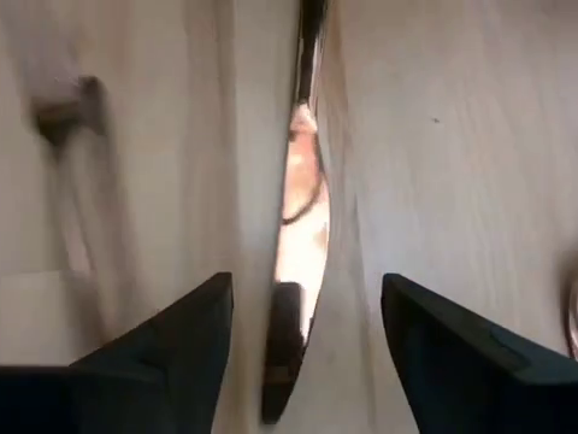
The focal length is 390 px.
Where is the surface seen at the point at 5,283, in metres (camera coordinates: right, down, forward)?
(-0.108, 0.026, 0.143)

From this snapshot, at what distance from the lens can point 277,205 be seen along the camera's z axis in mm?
154

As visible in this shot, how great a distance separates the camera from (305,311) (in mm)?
146

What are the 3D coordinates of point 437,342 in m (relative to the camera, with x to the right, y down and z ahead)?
(0.029, 0.025, 0.078)

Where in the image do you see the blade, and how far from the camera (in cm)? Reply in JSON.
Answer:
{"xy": [300, 192], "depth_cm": 15.6}

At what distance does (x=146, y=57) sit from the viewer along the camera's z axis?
16.5 cm

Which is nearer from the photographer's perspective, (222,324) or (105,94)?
(222,324)

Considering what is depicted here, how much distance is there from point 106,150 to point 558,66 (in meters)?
0.194

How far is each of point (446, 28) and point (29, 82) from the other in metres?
0.181

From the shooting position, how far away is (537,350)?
0.066 metres

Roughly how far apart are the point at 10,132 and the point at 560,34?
0.239 metres

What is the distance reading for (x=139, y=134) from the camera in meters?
0.158

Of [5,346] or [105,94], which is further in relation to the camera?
[105,94]

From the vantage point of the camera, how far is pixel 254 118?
16.1cm

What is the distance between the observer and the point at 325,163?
0.159m

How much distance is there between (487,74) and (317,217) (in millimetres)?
97

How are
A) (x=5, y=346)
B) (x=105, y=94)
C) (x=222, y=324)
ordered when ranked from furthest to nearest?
(x=105, y=94) → (x=5, y=346) → (x=222, y=324)

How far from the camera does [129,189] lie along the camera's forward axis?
6.02 inches
